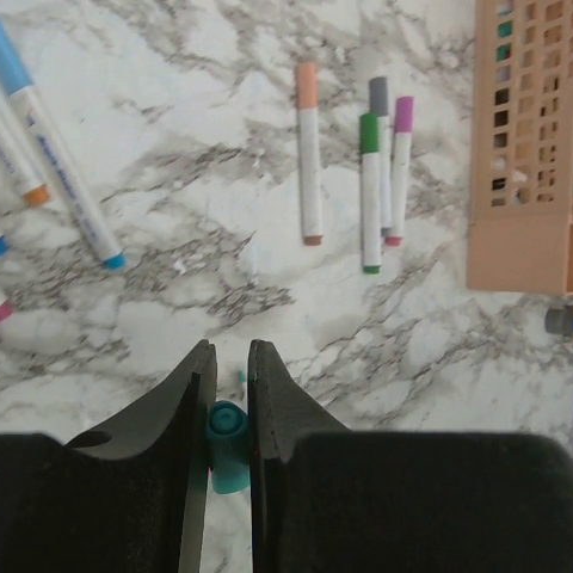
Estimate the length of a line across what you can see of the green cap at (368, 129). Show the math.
Real size ≈ 2.9 cm
Edges: (368, 114), (370, 152)
Size in pixels = √((370 - 368)² + (152 - 114)²) = 38 px
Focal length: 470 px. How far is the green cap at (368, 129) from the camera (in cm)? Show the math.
Distance from the camera = focal length · real size / size in pixels = 470 · 2.9 / 38 = 35.9 cm
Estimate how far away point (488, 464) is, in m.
0.03
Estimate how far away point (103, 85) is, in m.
0.24
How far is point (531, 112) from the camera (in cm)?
41.7
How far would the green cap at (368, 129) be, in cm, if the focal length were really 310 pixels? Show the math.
Distance from the camera = focal length · real size / size in pixels = 310 · 2.9 / 38 = 23.7 cm
